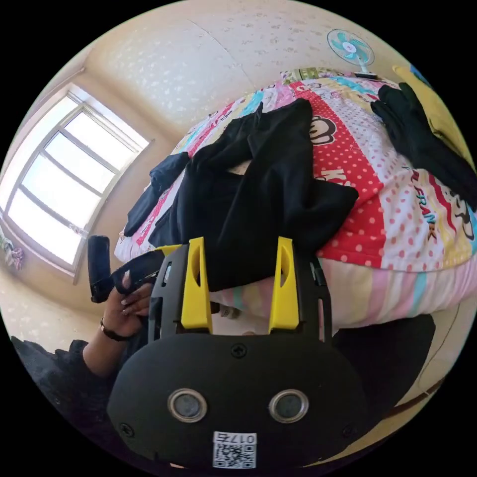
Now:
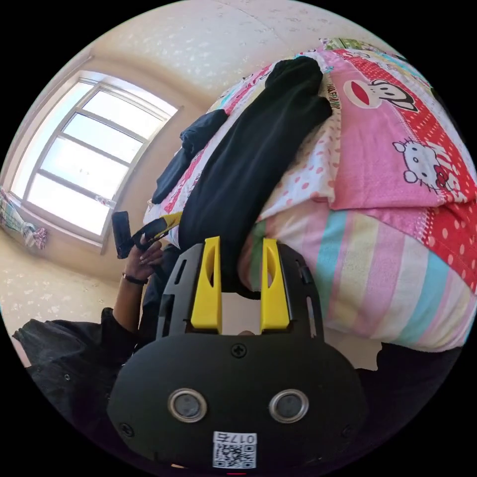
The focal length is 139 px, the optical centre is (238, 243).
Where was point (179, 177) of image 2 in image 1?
[148, 212]
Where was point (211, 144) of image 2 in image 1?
[175, 186]
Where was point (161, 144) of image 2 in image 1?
[132, 177]
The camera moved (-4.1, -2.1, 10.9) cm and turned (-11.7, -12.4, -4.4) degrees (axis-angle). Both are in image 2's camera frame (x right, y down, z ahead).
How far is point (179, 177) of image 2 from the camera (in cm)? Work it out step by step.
Same point in image 1: (148, 212)
Lens distortion: too large to triangulate
Estimated depth ≈ 58.9 cm
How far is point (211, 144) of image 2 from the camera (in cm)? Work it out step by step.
Same point in image 1: (175, 186)
Lens distortion: too large to triangulate
Estimated depth ≈ 43.9 cm
